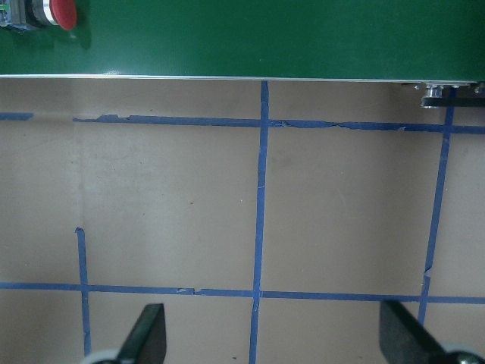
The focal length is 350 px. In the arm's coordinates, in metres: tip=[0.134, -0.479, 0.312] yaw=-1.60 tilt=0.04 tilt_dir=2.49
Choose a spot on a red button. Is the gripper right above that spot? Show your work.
Red button: at (63, 17)
Spot straight below the gripper: (259, 196)
Error right in the image: about -0.197 m
Error up in the image: about 0.204 m
Image right, in the arm's axes = (cos(yaw), sin(yaw)) = (cos(-1.60), sin(-1.60)) = (-0.029, -1.000)
Image up, in the arm's axes = (-sin(yaw), cos(yaw)) = (1.000, -0.029)
Move = error right * image right + error up * image up = -0.197 * (-0.029, -1.000) + 0.204 * (1.000, -0.029) = (0.210, 0.191) m
New position = tip + move = (0.134, -0.479) + (0.210, 0.191) = (0.344, -0.288) m
Length of the move = sqrt(0.210^2 + 0.191^2) = 0.284 m
Lined up (within 0.02 m)? 0.284 >= 0.02, so no
